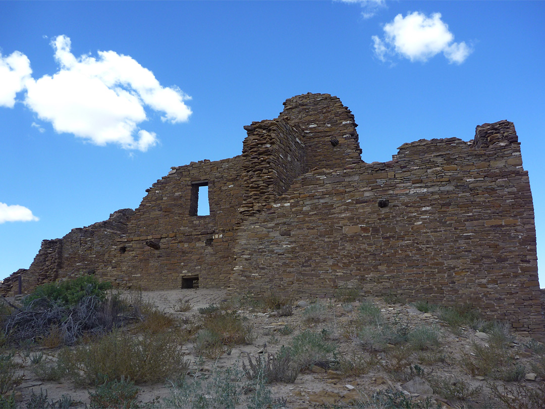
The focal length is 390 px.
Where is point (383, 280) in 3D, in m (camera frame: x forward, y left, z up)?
(9.50, -2.71, -1.86)

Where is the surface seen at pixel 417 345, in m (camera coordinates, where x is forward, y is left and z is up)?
(6.46, -2.41, -2.34)

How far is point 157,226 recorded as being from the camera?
595 inches

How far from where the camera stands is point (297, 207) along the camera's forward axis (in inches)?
426

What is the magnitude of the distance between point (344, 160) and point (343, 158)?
0.11 m

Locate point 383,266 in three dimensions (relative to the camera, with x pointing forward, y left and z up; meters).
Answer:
(9.61, -2.76, -1.53)

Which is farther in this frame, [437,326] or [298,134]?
[298,134]

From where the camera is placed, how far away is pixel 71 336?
7391mm

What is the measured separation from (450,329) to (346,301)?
2.39 meters

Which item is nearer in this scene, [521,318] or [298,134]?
[521,318]

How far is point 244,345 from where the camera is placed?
6926mm

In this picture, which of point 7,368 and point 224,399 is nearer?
point 224,399

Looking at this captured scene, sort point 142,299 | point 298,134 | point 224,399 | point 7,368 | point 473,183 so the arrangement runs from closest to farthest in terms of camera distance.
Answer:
point 224,399 → point 7,368 → point 473,183 → point 142,299 → point 298,134

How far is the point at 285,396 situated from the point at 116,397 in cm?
196

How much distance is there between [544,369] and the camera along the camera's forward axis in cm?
587

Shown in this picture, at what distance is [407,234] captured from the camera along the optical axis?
9695mm

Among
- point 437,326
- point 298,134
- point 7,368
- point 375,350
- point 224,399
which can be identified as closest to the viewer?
point 224,399

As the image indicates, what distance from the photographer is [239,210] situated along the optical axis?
1138 centimetres

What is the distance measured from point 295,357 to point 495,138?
790 cm

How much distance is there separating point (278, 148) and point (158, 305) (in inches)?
233

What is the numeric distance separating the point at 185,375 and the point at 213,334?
5.32 ft

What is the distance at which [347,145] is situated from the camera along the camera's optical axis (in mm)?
14469

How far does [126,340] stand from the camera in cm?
557
